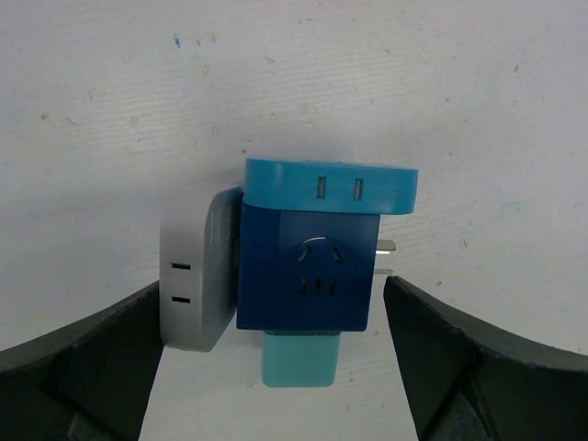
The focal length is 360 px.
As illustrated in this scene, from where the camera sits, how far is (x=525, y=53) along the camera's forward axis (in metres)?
0.202

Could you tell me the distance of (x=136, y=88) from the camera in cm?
18.2

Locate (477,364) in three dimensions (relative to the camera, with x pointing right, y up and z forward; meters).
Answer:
(0.038, -0.030, 0.076)

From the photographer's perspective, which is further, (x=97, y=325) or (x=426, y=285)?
(x=426, y=285)

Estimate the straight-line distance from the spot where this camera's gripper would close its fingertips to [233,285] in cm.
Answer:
2.2

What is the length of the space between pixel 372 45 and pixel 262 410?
8.99 inches

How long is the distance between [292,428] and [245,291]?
0.482ft

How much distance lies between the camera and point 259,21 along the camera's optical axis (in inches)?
7.17

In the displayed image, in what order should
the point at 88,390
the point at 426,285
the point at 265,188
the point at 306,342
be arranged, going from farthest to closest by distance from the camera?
the point at 426,285 → the point at 306,342 → the point at 265,188 → the point at 88,390

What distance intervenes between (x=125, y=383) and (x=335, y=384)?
0.518ft

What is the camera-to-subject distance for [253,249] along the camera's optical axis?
13.4cm

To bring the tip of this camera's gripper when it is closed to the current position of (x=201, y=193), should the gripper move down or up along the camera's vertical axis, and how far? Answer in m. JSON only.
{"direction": "up", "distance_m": 0.035}

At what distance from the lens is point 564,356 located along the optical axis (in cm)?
7.0

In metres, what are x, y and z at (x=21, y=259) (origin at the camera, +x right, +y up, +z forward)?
(-0.151, -0.020, 0.192)

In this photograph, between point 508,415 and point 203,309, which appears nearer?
point 508,415

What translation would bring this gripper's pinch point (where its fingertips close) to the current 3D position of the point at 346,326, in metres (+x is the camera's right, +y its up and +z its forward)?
(0.027, -0.017, -0.003)

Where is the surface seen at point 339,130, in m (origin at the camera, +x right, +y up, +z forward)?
(0.022, 0.051, 0.198)

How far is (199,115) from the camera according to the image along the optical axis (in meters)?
0.188

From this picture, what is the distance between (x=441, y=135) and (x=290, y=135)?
3.44 inches

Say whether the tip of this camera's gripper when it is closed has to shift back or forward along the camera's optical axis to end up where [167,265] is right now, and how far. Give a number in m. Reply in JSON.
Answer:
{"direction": "back", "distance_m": 0.023}

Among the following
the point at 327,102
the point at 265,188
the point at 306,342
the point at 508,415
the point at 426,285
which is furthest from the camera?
the point at 426,285

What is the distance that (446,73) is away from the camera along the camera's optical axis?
0.199 metres

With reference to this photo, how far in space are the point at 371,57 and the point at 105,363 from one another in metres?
0.184

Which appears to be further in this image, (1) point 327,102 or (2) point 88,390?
(1) point 327,102

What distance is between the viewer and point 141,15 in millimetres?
175

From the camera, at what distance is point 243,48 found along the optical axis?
0.184 m

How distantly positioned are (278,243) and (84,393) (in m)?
0.074
